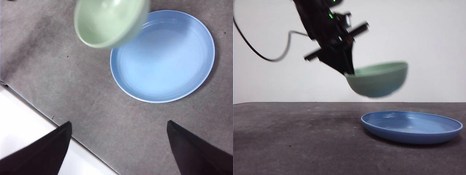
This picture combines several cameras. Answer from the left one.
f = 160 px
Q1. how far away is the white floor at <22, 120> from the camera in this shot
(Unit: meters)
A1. Approximately 0.410 m.

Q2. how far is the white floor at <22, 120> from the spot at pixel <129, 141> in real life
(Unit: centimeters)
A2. Around 27.9 cm.

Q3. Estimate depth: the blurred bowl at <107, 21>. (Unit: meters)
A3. The blurred bowl at <107, 21> sits about 0.345 m away.

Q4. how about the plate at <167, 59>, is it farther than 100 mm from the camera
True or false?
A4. true

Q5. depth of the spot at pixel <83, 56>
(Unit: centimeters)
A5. 41.3 cm.

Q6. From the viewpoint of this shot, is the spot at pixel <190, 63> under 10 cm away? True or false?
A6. false

